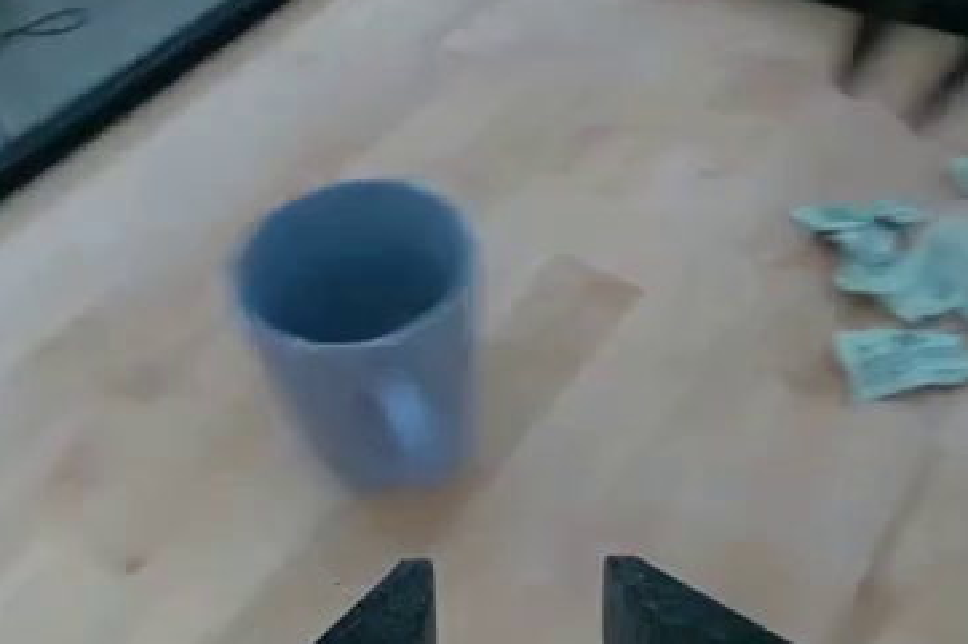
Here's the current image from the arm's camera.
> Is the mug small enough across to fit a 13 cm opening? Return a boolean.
true
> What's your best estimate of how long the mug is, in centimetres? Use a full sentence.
End to end, the mug spans about 11.8 cm.
